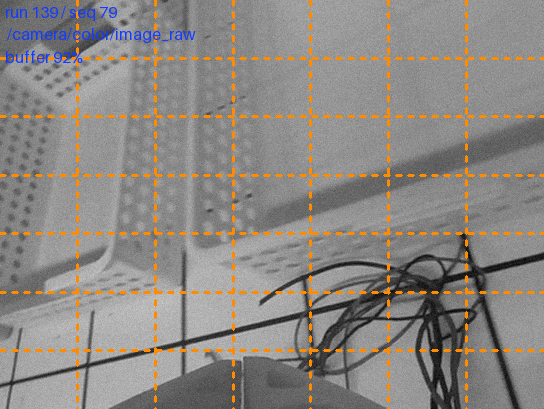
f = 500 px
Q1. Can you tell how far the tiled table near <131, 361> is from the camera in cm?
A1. I'd estimate 37.2 centimeters.

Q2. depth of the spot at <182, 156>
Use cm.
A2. I'd estimate 42.4 centimeters.

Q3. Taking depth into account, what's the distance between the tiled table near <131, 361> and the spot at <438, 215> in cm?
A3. I'd say 24.9 centimeters.

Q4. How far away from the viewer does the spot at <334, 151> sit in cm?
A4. Somewhere near 35.5 centimeters.

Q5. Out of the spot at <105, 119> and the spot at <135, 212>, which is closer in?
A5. Closer: the spot at <135, 212>

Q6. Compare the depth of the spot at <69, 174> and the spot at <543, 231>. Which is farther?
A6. The spot at <69, 174> is deeper.

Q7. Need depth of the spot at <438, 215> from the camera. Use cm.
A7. It's 25.6 centimeters away.

